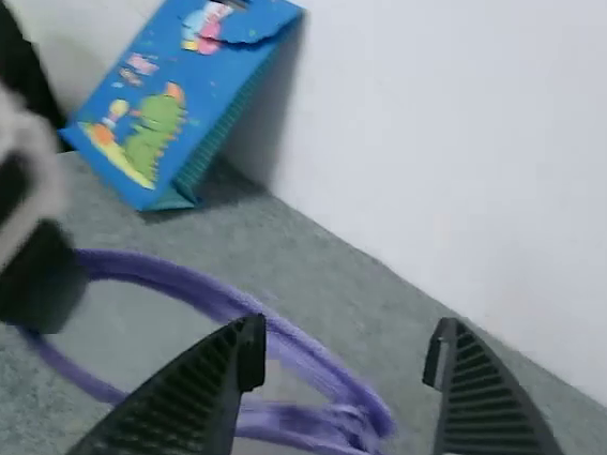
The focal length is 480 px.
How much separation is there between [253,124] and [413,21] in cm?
21.7

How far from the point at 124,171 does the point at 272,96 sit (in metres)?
0.170

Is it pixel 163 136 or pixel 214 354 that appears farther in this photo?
pixel 163 136

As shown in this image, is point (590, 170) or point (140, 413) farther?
point (590, 170)

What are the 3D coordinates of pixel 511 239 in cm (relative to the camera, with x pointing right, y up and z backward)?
(17.0, -1.0, -40.4)

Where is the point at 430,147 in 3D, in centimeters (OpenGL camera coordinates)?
(10.8, 6.8, -41.7)

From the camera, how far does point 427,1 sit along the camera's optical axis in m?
0.372

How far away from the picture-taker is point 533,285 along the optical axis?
40.6 centimetres

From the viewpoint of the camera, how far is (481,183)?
15.80 inches

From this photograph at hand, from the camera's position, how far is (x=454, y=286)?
1.464 feet

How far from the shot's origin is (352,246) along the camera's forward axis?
19.54 inches

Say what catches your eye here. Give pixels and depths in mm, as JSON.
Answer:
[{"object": "blue gift bag", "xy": [184, 93], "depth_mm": 477}]

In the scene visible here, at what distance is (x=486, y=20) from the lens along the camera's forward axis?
1.155 ft

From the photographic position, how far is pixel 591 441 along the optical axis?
35.4 centimetres

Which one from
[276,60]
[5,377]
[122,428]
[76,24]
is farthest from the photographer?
[76,24]

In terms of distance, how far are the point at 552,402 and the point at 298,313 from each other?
0.678 ft

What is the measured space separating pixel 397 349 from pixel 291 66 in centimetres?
28.2

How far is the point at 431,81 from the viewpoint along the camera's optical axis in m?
0.394
